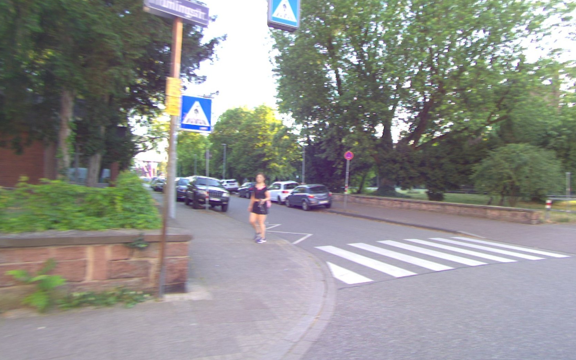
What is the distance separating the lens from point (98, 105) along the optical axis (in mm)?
12313

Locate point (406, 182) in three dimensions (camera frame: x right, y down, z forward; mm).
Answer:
(6897, 159, 19684)

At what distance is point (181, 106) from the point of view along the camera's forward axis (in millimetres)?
7699

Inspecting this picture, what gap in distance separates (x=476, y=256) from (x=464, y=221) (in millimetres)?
6353

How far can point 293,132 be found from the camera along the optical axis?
125ft

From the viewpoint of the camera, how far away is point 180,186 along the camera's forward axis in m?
21.9

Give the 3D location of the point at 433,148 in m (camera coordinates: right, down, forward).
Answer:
(8.14, -1.68, 18.94)

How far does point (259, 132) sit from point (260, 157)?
11.6 ft

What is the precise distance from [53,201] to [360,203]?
61.3 feet

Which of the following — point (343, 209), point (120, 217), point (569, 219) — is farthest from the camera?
point (343, 209)

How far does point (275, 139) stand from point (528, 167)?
29.5m

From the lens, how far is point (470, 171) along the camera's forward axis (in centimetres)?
1596

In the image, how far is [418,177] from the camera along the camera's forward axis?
64.8ft

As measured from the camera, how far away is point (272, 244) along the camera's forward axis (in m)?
8.19

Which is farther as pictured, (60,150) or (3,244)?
(60,150)

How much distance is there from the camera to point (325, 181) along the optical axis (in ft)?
98.6

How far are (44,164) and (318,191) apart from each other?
13660 mm

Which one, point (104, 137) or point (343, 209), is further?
point (343, 209)

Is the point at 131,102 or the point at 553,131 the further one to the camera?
the point at 553,131

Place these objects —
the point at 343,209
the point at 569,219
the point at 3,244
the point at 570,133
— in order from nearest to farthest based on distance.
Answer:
1. the point at 3,244
2. the point at 569,219
3. the point at 343,209
4. the point at 570,133

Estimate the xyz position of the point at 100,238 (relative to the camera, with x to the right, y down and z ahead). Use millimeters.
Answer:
(-2068, 623, 3679)

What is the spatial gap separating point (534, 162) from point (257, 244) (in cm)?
1285

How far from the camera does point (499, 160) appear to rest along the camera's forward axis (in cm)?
1430
